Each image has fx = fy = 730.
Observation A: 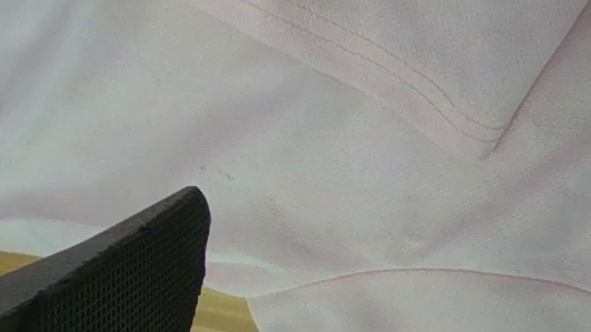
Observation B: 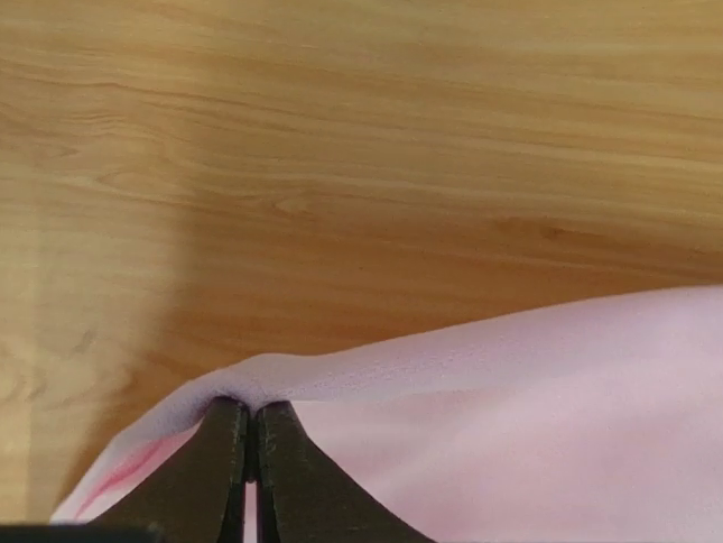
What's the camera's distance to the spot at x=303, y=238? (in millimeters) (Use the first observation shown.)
approximately 295 mm
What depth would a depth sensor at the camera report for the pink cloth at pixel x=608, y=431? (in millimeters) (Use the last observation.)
approximately 263 mm
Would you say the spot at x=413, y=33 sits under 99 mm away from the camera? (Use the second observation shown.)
no
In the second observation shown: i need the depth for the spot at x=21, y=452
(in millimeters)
approximately 220 mm
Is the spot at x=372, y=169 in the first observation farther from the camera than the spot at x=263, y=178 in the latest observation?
yes
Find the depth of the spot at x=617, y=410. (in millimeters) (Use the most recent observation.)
approximately 262 mm
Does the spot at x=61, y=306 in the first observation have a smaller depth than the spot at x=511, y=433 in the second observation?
yes
